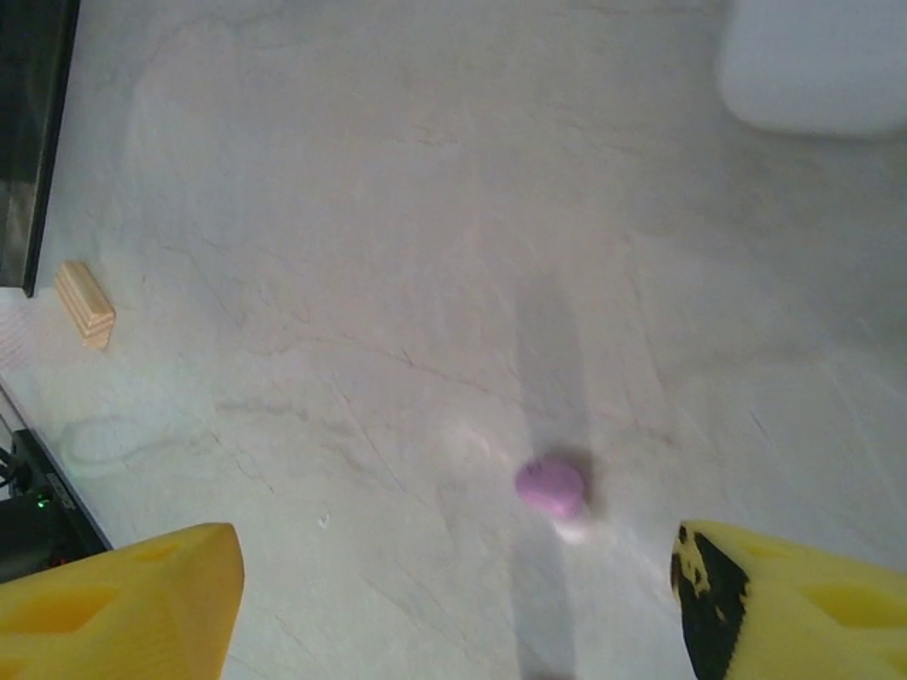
end-effector offset to the white case located at (x=824, y=57) ... right by 3 in, up by 3 in and forward by 2 in
required lateral move for the bud located at (x=549, y=486) ... right
